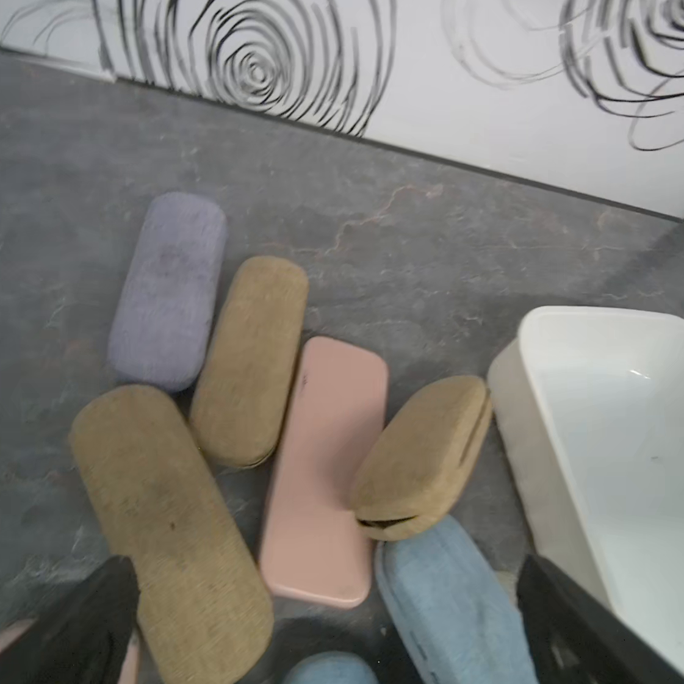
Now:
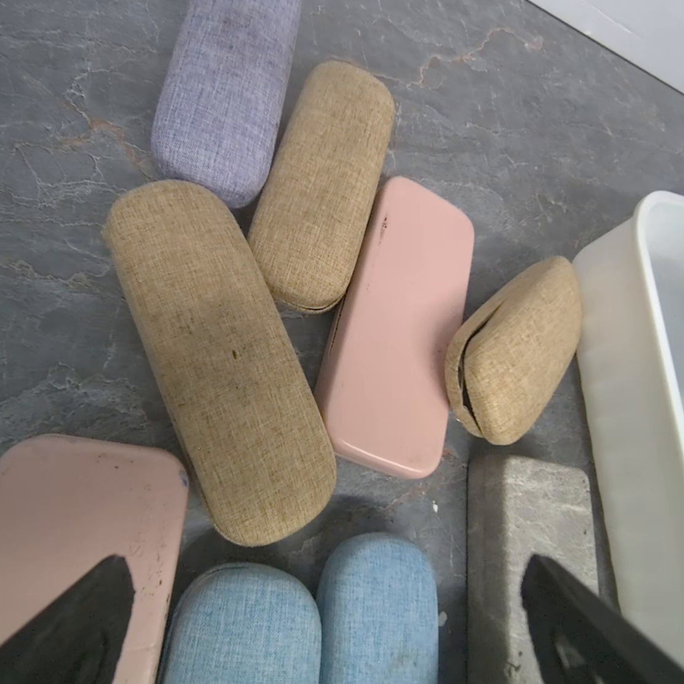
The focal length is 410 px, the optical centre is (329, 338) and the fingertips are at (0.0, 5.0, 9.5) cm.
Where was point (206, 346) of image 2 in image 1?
[148, 524]
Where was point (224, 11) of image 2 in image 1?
[161, 249]
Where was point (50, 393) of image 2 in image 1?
[27, 581]
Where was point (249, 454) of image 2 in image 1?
[188, 614]
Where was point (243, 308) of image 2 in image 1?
[180, 483]
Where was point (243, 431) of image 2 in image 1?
[182, 594]
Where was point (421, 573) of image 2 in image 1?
out of view
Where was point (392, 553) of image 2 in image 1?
[333, 671]
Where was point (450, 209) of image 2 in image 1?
[363, 354]
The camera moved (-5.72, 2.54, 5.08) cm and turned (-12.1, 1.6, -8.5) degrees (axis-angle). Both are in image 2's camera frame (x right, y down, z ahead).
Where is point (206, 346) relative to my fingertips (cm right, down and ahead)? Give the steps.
Match in image 1: (148, 524)
Lens distortion: small
Without the rotation = (148, 524) rotated by (12.1, -1.6, 8.5) degrees = (128, 402)
Disparity in x = 128 - 206 = -78 px
Pixels from centre = 128 - 329 = -201 px
Depth = (focal length * move right - pixels from centre * move ahead) / disparity = (410 * (-5.72) - (-201) * 5.08) / (-78) = (-2345.2 - (-1021.08)) / (-78) = -1324.12 / (-78) = 17.0 cm
Right of the camera = (x - centre x) * depth / focal length = (206 - 329) * 17.0 / 410 = -5.1 cm
Down from the camera = (y - centre y) * depth / focal length = (346 - 338) * 17.0 / 410 = 0.3 cm
Offset = (right, down, depth) - fingertips = (-5.1, 0.3, 17.0) - (0.0, 5.0, 9.5) = (-5.1, -4.7, 7.5) cm
Between the fingers? no
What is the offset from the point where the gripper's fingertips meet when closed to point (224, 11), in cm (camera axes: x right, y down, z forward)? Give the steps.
Match in image 1: (161, 249)
Lens distortion: small, but non-square pixels can throw off triangulation
Depth by eye ~ 22.0 cm
Right of the camera ~ -5.6 cm
Down from the camera ~ -16.4 cm
Offset = (right, down, depth) - fingertips = (-5.6, -16.4, 22.0) - (0.0, 5.0, 9.5) = (-5.6, -21.4, 12.5) cm
Between the fingers? no
